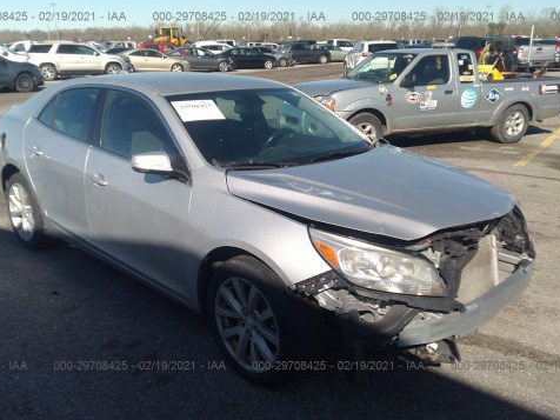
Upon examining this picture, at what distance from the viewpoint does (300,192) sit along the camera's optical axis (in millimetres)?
3112

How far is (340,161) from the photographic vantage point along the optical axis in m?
3.75

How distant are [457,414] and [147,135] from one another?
8.29 ft

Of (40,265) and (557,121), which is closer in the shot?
(40,265)

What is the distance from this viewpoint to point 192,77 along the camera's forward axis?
14.7 ft

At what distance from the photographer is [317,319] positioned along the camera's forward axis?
111 inches

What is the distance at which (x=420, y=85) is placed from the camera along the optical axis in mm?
10155

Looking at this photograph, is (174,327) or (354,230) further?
(174,327)

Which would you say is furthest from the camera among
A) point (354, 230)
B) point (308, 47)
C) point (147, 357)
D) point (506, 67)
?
point (308, 47)

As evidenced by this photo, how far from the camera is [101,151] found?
13.2ft

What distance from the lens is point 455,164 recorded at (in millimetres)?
9396

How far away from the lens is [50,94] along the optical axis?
4.96 meters

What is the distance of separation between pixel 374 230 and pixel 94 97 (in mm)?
2621

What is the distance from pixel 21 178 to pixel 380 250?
362 centimetres

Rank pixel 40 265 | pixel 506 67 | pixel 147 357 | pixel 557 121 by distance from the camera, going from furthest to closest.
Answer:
pixel 506 67 > pixel 557 121 > pixel 40 265 > pixel 147 357

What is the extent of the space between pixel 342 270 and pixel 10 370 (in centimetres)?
211

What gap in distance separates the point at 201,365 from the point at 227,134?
4.88 feet

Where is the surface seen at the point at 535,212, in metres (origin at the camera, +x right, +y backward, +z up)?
(2.90, -6.61, -0.03)

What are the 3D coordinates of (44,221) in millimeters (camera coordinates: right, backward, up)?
(-2057, -4809, -102)

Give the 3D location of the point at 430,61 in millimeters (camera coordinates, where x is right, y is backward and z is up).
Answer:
(2657, -10294, 2633)

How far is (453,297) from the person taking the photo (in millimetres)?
2945

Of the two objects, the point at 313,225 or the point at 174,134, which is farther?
the point at 174,134

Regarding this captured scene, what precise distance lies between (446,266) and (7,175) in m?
4.27
